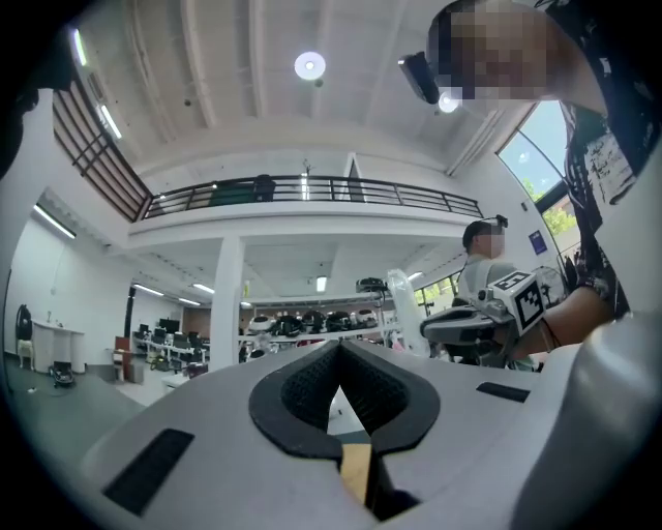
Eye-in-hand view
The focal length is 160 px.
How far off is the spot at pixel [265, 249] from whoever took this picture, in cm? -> 265 cm
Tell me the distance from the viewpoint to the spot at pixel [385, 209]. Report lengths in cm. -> 212 cm
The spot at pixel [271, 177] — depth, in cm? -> 245 cm
